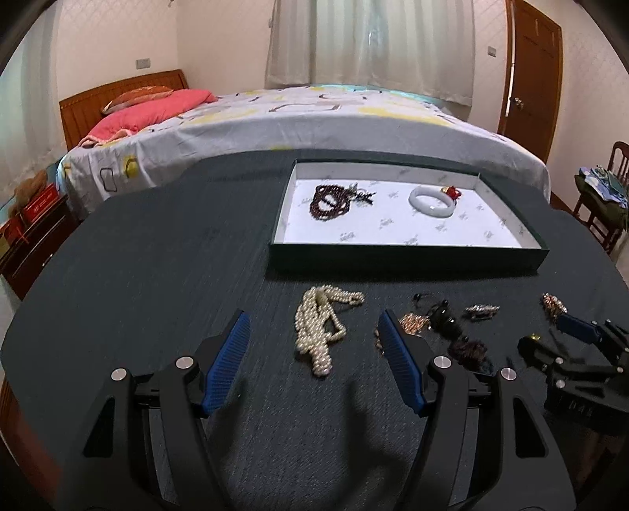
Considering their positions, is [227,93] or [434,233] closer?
[434,233]

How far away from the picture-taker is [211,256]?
0.243 m

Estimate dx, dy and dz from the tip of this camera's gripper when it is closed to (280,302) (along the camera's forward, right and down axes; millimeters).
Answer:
(69, -29, 6)

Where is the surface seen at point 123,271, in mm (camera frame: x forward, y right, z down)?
(225, -232, 22)

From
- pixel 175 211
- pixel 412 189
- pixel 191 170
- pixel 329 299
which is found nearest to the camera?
pixel 329 299

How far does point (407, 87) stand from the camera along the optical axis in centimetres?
143.1

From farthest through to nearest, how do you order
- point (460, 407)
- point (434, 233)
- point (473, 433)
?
point (434, 233)
point (473, 433)
point (460, 407)

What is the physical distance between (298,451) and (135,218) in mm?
393

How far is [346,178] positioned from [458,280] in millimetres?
235

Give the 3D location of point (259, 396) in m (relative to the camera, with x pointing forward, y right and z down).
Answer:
(0.139, -0.037, 0.095)

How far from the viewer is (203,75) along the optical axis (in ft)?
5.086

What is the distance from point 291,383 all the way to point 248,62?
2.214 meters

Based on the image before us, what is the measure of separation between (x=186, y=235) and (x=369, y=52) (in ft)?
6.218

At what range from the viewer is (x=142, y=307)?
0.189 meters

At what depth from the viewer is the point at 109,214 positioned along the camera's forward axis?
0.338 m

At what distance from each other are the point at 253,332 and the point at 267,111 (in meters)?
0.678

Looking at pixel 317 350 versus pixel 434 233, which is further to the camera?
pixel 434 233

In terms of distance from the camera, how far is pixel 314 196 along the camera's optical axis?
312mm

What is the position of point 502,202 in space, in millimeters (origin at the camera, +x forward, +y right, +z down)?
(288, 291, -80)

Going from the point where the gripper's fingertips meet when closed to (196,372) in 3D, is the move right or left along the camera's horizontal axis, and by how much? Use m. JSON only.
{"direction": "left", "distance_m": 0.041}

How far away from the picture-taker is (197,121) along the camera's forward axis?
2.102ft

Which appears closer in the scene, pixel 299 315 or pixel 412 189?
pixel 299 315

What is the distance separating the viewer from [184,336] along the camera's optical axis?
171mm

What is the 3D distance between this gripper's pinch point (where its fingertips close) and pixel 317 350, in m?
0.035

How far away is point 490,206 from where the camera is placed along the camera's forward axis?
1.043ft

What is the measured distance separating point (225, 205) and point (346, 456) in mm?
323

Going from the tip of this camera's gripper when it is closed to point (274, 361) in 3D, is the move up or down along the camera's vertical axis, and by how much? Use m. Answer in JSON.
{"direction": "down", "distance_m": 0.042}
